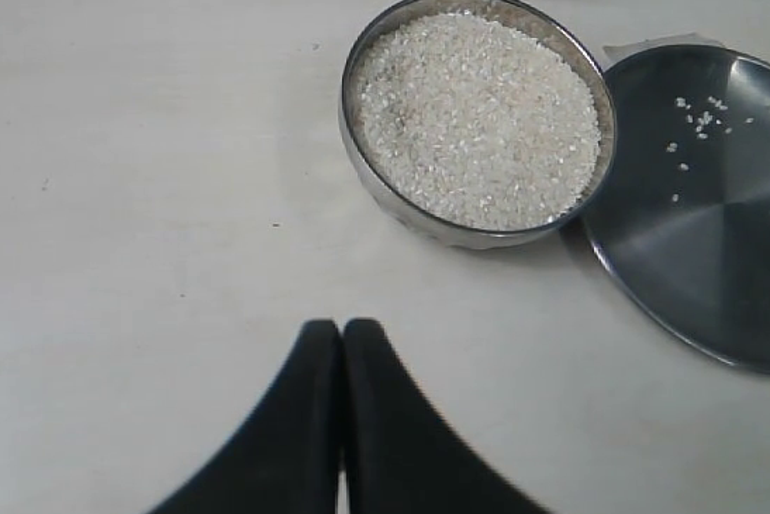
**Question:** Tell me how much farther the gripper must advance to line up with the bowl seen at (356, 151). (Unit: millimeters)
**Answer:** I'd say 202 mm.

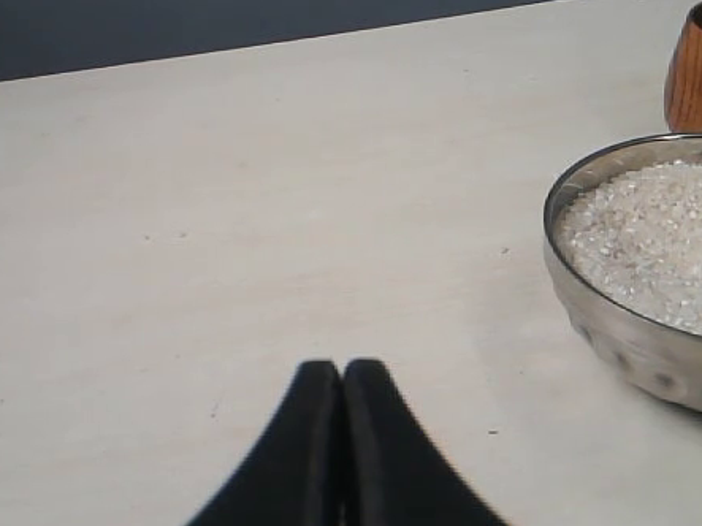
**Question:** Tell me how much farther the gripper must advance to line up with the bowl seen at (691, 344). (Unit: millimeters)
**Answer:** I'd say 129 mm.

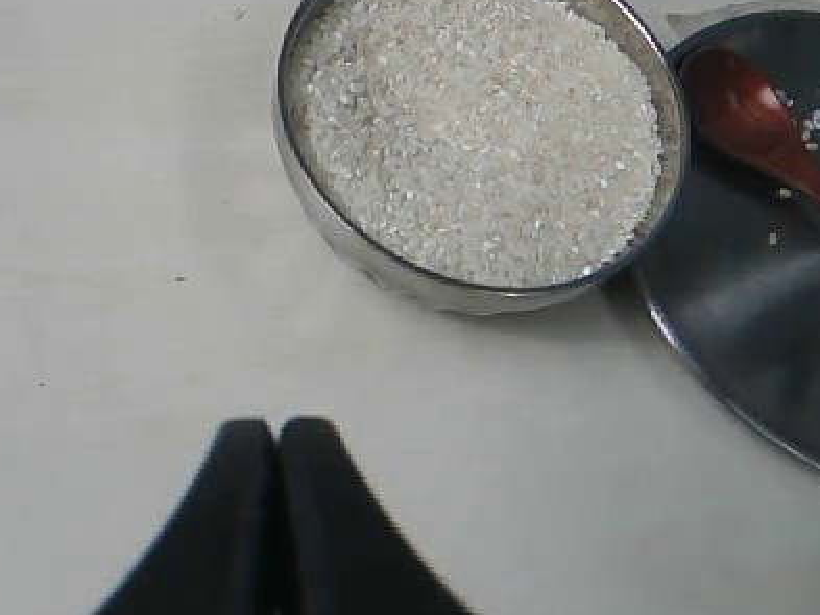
**Question:** Tell me how much farther the gripper must advance to line up with the bowl seen at (320, 217). (Unit: millimeters)
**Answer:** I'd say 207 mm.

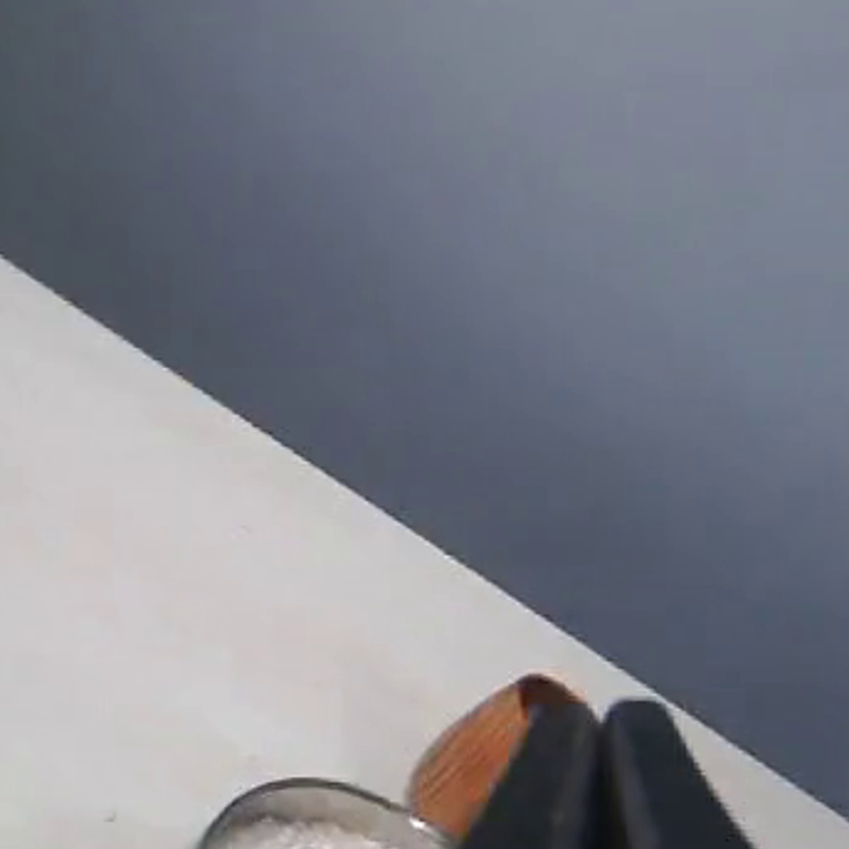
**Question:** Tell me how much farther the gripper must advance to line up with the cup seen at (477, 756). (Unit: millimeters)
**Answer:** I'd say 320 mm.

